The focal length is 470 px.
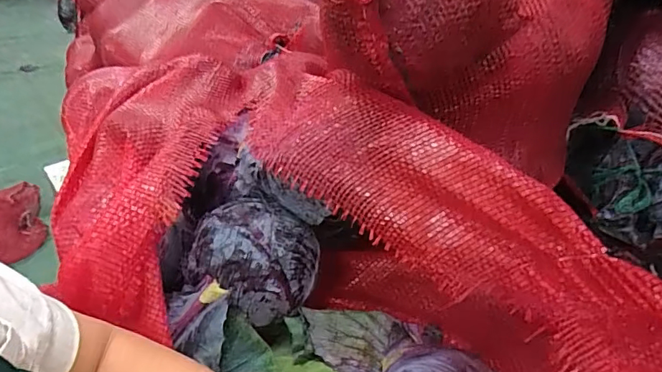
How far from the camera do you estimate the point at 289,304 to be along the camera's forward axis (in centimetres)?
44.0

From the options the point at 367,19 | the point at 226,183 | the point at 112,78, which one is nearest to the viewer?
the point at 367,19

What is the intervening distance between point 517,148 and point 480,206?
14.2cm

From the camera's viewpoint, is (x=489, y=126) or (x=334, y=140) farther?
(x=489, y=126)

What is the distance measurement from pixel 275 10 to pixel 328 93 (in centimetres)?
57.0

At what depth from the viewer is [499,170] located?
1.162 feet

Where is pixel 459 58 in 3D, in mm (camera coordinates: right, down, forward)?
(102, -101, 375)

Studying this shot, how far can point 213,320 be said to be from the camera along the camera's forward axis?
0.39 metres

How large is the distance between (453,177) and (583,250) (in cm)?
10.4

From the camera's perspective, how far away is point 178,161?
1.372ft

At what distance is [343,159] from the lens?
39.7 cm

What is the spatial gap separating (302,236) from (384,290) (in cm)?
11.8

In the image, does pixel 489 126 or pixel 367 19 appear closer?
pixel 367 19

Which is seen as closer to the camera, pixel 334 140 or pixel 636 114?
pixel 334 140

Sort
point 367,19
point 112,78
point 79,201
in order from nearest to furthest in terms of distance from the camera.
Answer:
point 367,19 → point 79,201 → point 112,78

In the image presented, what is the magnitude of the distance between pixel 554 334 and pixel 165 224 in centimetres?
31.4

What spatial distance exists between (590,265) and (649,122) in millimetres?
272

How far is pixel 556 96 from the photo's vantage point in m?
0.42

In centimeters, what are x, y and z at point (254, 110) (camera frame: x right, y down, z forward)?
(-8.3, -8.2, 51.3)

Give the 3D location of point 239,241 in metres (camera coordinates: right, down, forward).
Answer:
(-0.080, 0.048, 0.412)

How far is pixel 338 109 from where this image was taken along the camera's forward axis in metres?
0.41

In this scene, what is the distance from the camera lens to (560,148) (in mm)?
467

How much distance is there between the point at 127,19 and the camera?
3.330ft
